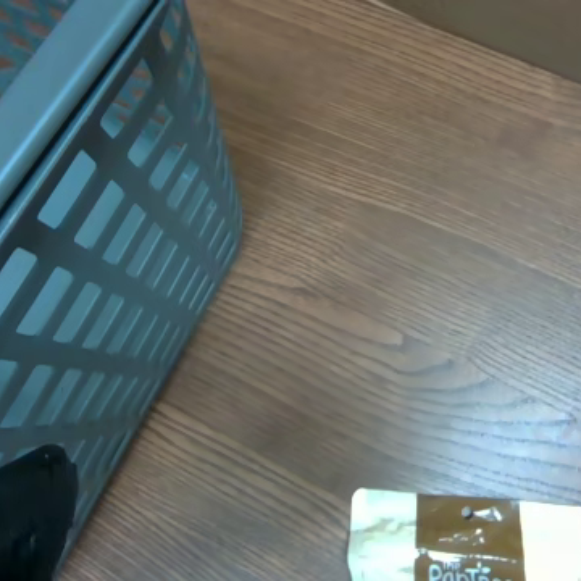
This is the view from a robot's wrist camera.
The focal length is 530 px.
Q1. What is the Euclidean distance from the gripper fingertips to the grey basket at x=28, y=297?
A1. 12.8 centimetres

